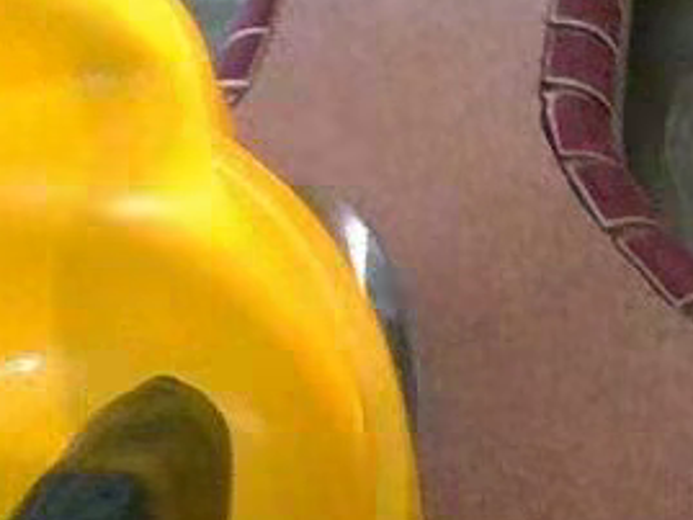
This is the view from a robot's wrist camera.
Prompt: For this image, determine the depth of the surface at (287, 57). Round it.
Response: Around 24 cm.

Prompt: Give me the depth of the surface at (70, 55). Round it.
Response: Around 14 cm.

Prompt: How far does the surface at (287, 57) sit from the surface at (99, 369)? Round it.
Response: Around 11 cm.

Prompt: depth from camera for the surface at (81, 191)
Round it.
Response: Around 14 cm.

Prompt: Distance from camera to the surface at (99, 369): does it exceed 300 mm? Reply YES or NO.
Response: NO.

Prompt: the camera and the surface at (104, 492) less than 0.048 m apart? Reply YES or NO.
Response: NO.

